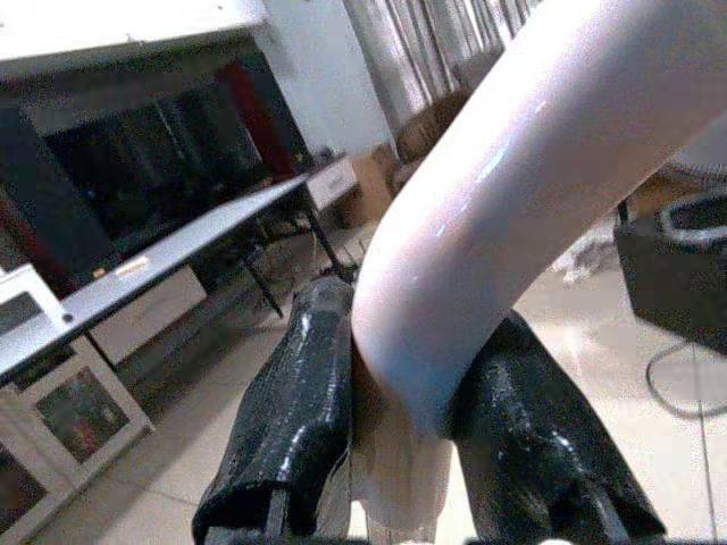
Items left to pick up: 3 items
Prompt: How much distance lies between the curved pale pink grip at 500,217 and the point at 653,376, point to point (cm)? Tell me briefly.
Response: My estimate is 119 centimeters.

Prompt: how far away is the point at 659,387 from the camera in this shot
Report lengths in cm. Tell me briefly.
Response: Roughly 100 centimeters.

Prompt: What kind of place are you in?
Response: You are in an indoor room that looks like a living room, with a shiny tiled floor.

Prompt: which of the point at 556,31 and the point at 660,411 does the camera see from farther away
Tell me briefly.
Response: My answer is the point at 660,411.

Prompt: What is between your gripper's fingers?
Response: A smooth, curved, pale pinkish object

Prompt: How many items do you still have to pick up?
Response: 3 items

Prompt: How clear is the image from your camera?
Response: Grainy and somewhat blurry, with bright glare

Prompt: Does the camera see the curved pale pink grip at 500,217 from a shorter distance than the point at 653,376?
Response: Yes.

